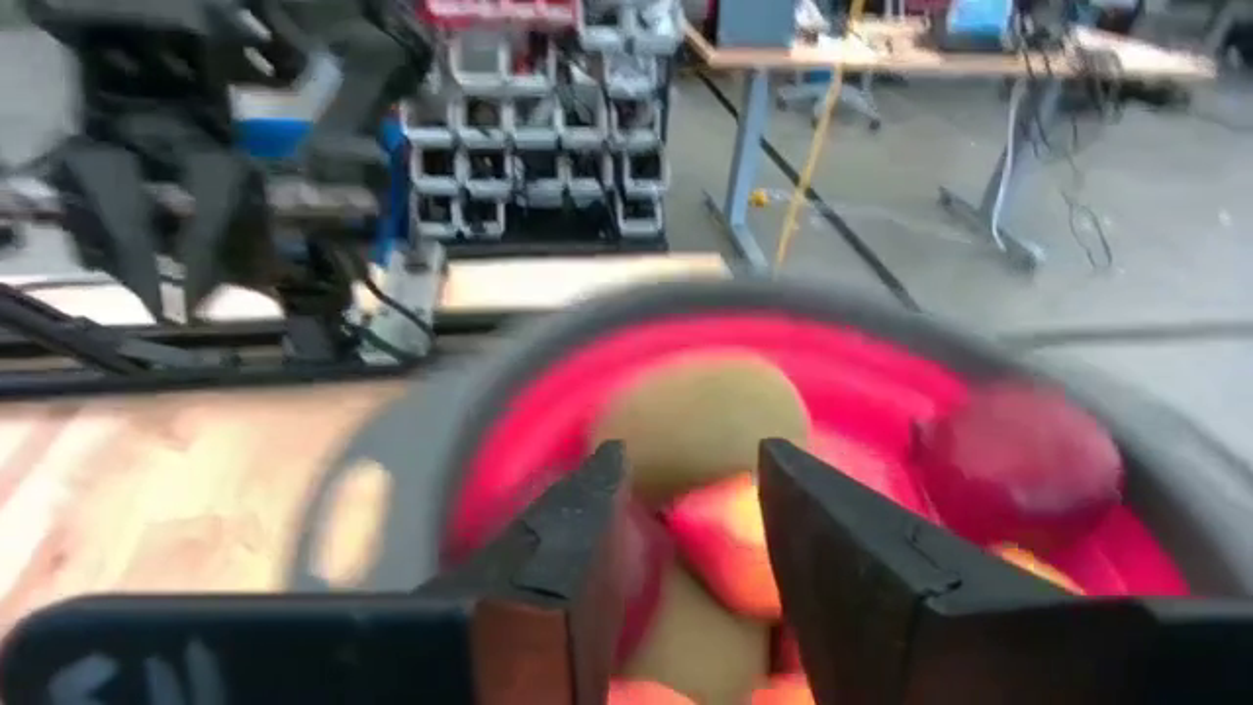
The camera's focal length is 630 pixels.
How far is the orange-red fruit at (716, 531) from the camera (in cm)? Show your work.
Physical span: about 2.9 cm
Endpoints: (707, 486), (733, 610)
Apparent span = sqrt((733 - 707)^2 + (610 - 486)^2) = 127 px
Distance from the camera = focal length * physical span / apparent span = 630 * 2.9 / 127 = 14.4 cm
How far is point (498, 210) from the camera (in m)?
2.264
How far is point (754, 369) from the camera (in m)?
0.173
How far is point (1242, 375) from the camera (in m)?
2.088
